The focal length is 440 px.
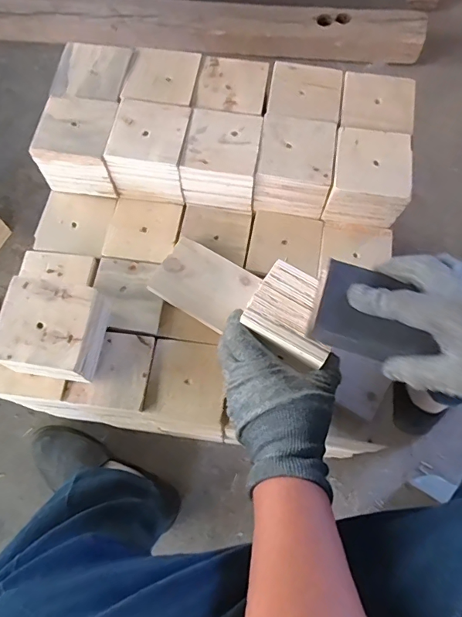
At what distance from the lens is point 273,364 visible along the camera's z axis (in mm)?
416

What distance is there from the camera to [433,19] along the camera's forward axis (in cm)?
111.4

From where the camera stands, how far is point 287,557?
30.9cm

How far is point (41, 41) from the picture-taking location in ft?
3.567

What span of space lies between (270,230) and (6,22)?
38.47 inches

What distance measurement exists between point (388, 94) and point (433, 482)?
60.5 centimetres

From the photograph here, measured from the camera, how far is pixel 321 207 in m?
0.569

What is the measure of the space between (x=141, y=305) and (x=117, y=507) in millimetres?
244

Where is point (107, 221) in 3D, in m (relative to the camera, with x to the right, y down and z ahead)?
(-0.170, -0.120, 0.606)

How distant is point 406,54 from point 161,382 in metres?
1.001

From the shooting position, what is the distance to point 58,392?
511mm

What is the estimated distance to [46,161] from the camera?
1.793 ft

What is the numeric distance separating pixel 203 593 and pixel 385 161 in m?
0.486

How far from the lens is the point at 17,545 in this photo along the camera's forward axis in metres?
0.462

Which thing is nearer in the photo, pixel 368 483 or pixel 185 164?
pixel 185 164

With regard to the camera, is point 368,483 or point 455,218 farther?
point 455,218

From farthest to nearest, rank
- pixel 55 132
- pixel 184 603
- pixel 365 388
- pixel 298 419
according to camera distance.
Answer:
pixel 55 132 → pixel 365 388 → pixel 298 419 → pixel 184 603

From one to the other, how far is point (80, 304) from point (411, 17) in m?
1.016

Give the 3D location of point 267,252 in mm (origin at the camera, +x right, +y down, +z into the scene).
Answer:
(48, -73, 574)

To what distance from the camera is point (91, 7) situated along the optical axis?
1036 millimetres

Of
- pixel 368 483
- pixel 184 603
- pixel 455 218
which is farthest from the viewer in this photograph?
pixel 455 218

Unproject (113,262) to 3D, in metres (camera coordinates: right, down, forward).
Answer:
(-0.153, -0.060, 0.573)

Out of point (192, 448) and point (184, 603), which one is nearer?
point (184, 603)
